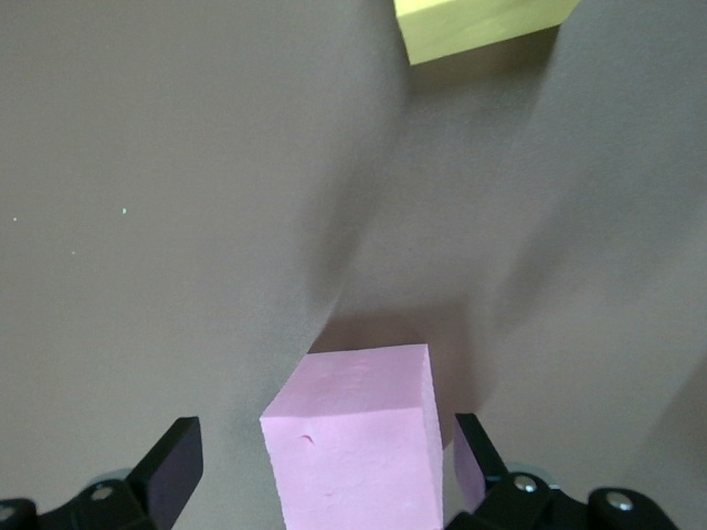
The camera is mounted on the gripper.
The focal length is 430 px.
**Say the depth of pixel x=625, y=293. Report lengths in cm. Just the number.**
18.3

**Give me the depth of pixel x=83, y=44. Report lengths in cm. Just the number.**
21.0

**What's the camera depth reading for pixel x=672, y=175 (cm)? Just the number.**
17.0

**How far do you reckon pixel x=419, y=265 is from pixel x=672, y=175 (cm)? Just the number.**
10.8

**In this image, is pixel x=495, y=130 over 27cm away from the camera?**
No.

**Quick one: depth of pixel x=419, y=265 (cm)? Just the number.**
20.0

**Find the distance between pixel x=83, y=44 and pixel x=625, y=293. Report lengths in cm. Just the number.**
28.1

